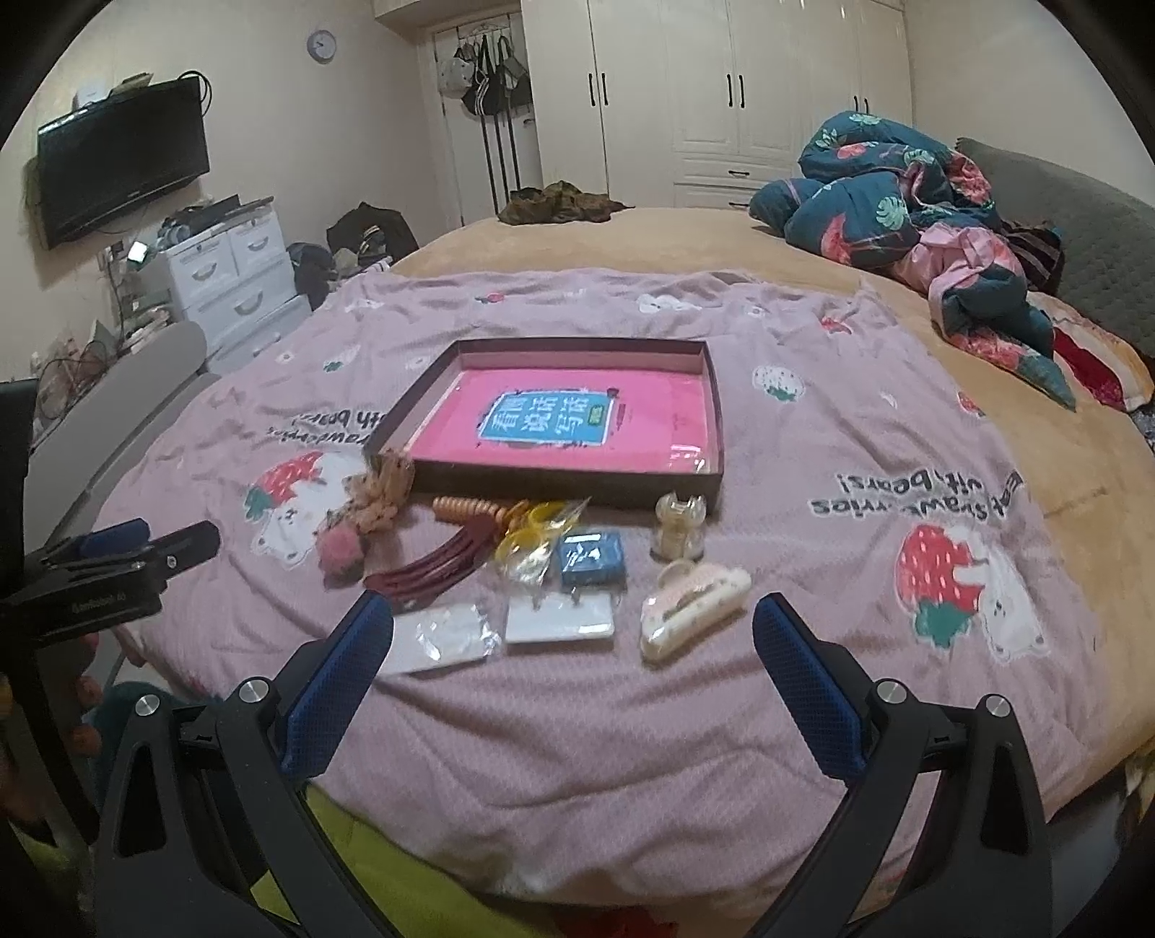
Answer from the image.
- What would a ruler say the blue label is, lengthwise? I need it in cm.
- Around 12.4 centimetres long.
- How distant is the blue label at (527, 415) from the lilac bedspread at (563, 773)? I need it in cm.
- About 33.2 centimetres, straight-line.
